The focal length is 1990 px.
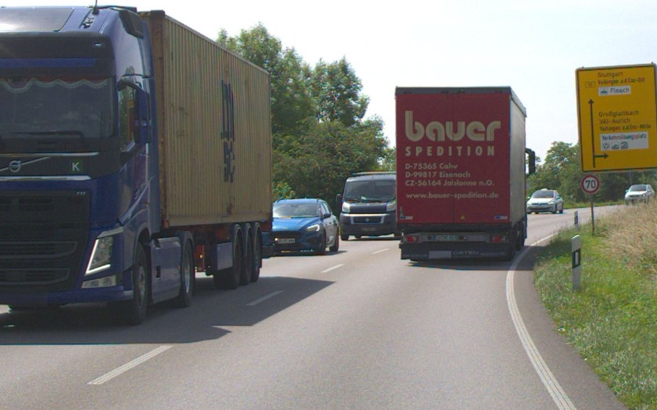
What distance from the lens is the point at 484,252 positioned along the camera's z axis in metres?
43.1

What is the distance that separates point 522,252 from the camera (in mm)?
45290

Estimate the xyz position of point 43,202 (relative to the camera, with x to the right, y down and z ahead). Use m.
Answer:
(-3.42, -0.03, 23.98)

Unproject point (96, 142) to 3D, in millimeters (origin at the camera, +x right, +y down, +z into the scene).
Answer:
(-2778, -745, 23994)

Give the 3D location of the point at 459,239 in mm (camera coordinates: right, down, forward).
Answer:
(2848, 744, 43080)

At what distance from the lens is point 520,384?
16457mm

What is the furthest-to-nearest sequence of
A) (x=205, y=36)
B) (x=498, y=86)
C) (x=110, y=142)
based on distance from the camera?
(x=498, y=86) > (x=205, y=36) > (x=110, y=142)

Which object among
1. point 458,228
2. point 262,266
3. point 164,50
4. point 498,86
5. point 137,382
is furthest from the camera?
point 458,228

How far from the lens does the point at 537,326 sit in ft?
78.1

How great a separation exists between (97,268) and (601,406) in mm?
10559

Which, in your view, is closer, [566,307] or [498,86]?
[566,307]

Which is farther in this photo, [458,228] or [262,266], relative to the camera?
[458,228]

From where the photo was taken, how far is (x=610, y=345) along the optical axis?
19.0 metres

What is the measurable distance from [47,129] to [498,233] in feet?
67.0

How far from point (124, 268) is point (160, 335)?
6.88 feet

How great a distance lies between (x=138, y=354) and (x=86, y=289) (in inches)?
184

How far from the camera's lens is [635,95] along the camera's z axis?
2411 inches

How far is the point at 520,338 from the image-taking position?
2177cm

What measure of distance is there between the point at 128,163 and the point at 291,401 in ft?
30.8

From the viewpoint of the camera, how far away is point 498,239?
1698 inches

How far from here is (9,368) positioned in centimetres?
1822

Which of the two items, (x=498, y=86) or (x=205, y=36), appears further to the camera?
(x=498, y=86)

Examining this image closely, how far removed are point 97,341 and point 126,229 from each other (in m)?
2.96
